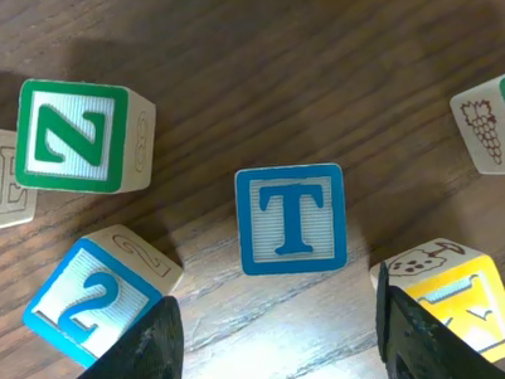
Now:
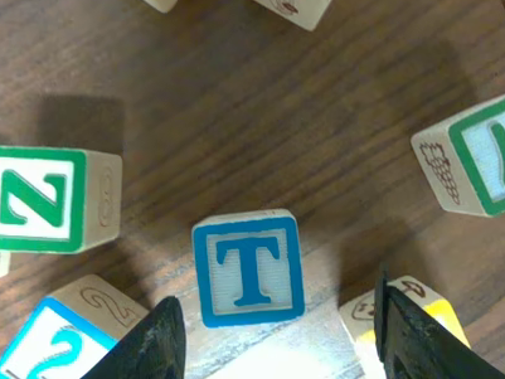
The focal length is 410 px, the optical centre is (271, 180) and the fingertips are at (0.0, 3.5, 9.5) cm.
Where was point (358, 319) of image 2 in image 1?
[394, 275]
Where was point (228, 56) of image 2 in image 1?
[268, 6]
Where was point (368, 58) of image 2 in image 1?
[410, 15]
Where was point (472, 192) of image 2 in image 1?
out of view
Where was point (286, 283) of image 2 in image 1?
[329, 232]
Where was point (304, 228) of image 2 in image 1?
[345, 181]
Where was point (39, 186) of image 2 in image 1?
[78, 123]
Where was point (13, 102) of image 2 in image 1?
[43, 44]
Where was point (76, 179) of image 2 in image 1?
[116, 117]
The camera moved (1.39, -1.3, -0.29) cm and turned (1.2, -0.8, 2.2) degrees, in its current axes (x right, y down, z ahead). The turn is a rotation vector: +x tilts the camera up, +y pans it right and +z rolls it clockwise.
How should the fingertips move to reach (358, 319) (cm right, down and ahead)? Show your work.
In image 1: (394, 275)
Lens distortion: small
With the camera's turn undone = (394, 275) rotated by (-1.2, 0.8, -2.2) degrees = (405, 280)
Shift in x = 405 - 358 = 47 px
Pixels from centre = 405 - 271 = 134 px
Depth = (focal length × move right - pixels from centre × move ahead) / shift = (410 × 1.39 - 134 × (-0.29)) / 47 = (569.9 - (-38.86)) / 47 = 608.76 / 47 = 13.0 cm
Right of the camera = (x - centre x) × depth / focal length = (358 - 271) × 13.0 / 410 = 2.8 cm
Down from the camera = (y - centre y) × depth / focal length = (319 - 180) × 13.0 / 410 = 4.4 cm
From the fingertips = (right, down, depth) - fingertips = (2.8, 4.4, 13.0) - (0.0, 3.5, 9.5) = (2.8, 0.9, 3.5) cm
Between the fingers? no
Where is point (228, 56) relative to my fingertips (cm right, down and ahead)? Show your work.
In image 1: (268, 6)
Lens distortion: small
With the camera's turn undone = (268, 6) rotated by (-1.2, 0.8, -2.2) degrees = (267, 16)
Shift in y = 16 - 56 = -40 px
Pixels from centre = 16 - 180 = -164 px
Depth = (focal length × move down - pixels from centre × move ahead) / shift = (410 × (-1.3) - (-164) × (-0.29)) / (-40) = (-533 - 47.56) / (-40) = -580.56 / (-40) = 14.5 cm
Right of the camera = (x - centre x) × depth / focal length = (228 - 271) × 14.5 / 410 = -1.5 cm
Down from the camera = (y - centre y) × depth / focal length = (56 - 180) × 14.5 / 410 = -4.4 cm
From the fingertips = (right, down, depth) - fingertips = (-1.5, -4.4, 14.5) - (0.0, 3.5, 9.5) = (-1.5, -7.9, 5.0) cm
Between the fingers? no
